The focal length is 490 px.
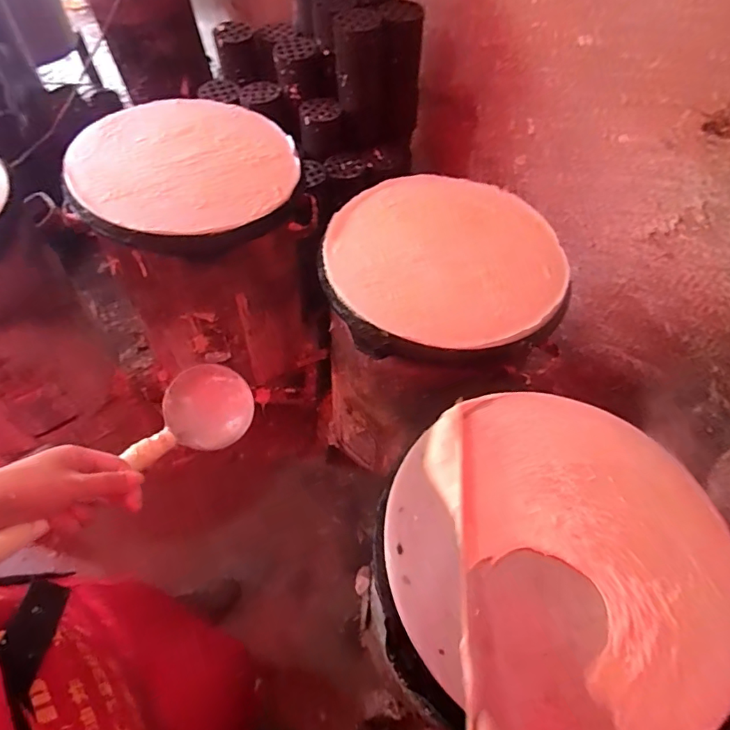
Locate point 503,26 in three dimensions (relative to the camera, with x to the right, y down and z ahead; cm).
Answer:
(31.9, -77.8, 112.3)

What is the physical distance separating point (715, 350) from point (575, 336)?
357 millimetres

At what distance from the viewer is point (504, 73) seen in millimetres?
1180

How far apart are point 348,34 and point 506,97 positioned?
16.41 inches

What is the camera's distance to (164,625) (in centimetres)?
65.6

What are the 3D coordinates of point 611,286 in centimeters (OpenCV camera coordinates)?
(61.2, -19.4, 121.2)

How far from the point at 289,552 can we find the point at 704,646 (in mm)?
1043

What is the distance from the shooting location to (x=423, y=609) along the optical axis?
0.49 m

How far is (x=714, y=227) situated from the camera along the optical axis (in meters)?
0.96

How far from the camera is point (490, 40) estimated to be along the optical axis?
45.74 inches

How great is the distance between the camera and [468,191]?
862 millimetres

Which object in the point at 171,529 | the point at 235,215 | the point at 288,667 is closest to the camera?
the point at 235,215

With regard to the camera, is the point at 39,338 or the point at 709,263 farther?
the point at 709,263

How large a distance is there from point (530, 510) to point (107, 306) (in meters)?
1.59

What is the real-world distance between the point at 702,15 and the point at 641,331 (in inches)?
25.49

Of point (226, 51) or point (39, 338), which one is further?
point (226, 51)

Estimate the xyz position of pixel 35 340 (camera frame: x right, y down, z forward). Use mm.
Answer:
(-607, -44, 901)

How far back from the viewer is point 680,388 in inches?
47.08

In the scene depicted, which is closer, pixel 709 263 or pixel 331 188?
pixel 709 263

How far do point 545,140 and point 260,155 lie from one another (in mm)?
713

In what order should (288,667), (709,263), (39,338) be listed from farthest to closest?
(288,667)
(709,263)
(39,338)

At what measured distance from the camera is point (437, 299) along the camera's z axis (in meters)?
0.72

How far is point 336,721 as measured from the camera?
112.9 centimetres
